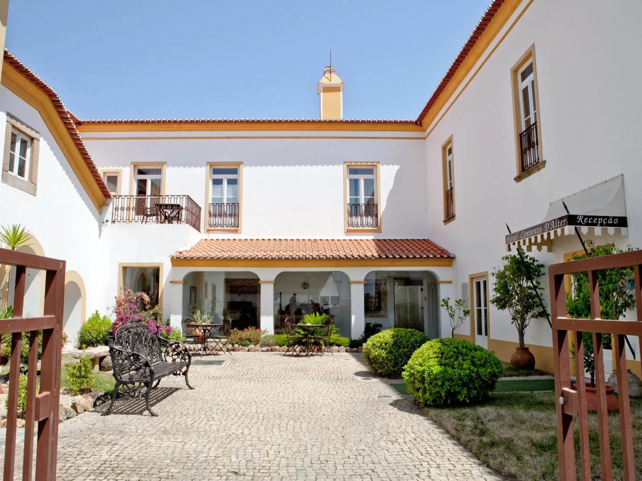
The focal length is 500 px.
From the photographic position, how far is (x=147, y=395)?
718 cm

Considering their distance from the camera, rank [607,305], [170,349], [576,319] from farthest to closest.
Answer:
[170,349]
[607,305]
[576,319]

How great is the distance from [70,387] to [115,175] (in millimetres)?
11935

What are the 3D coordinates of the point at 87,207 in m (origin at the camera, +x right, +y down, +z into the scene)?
(-6.79, -0.97, 14.48)

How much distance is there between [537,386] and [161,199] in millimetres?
13542

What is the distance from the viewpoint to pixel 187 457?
204 inches

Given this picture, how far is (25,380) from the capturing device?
270 inches

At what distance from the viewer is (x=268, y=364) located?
12.4 metres

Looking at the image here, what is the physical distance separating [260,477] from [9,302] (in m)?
9.61

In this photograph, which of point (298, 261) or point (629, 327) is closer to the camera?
point (629, 327)

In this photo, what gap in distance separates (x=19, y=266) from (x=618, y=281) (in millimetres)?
7131

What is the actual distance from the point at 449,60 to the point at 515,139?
16.0ft

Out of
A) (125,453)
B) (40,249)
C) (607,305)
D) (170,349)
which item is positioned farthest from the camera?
(170,349)

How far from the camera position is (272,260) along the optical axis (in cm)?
1608

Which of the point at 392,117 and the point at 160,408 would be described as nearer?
the point at 160,408

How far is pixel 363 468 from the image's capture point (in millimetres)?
4905

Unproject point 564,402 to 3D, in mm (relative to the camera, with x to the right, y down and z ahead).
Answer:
(1236, 823, 2577)

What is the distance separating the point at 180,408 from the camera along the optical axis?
751 centimetres

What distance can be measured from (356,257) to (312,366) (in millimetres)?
4897

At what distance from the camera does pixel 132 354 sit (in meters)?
7.34

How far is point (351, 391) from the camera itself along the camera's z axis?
29.1ft

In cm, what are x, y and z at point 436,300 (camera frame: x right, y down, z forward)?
(415, 217, 1817)

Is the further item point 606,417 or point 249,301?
point 249,301
